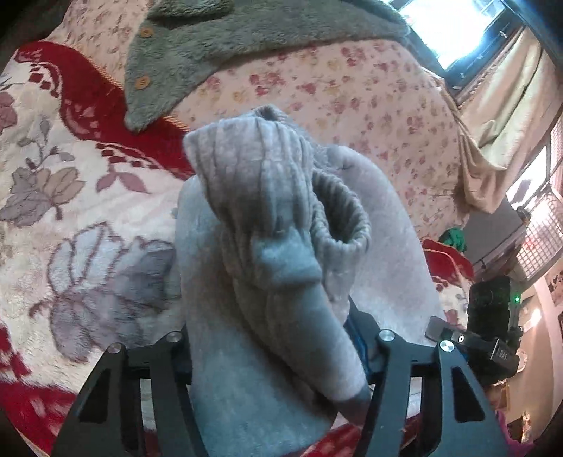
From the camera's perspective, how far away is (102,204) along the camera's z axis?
17.6 centimetres

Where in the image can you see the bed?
(70,196)

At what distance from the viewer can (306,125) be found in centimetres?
39.1

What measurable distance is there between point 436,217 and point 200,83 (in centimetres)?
79.2

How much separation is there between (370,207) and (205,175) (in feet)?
0.318

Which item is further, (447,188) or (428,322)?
(447,188)

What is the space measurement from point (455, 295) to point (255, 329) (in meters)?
0.701

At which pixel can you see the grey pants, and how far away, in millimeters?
(267,266), 57 millimeters

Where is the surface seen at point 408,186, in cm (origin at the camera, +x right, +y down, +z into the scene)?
(38.9, -15.1, 55.9)

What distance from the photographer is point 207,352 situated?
66 mm

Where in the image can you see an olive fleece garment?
[183, 59]

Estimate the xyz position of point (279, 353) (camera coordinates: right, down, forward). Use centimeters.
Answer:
(0.0, 3.9, 6.4)

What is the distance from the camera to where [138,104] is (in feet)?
0.840

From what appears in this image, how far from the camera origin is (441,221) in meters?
0.640

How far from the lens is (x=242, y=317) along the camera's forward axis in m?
0.074

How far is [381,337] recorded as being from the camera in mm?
72

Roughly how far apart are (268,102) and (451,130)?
24.00 inches

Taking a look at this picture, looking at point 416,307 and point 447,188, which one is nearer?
point 416,307

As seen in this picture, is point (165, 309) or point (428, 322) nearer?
point (428, 322)

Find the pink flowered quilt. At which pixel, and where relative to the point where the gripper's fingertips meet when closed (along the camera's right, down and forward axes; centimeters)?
[352, 91], offset (16.0, -35.5, 25.1)

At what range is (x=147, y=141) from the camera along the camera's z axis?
0.949ft
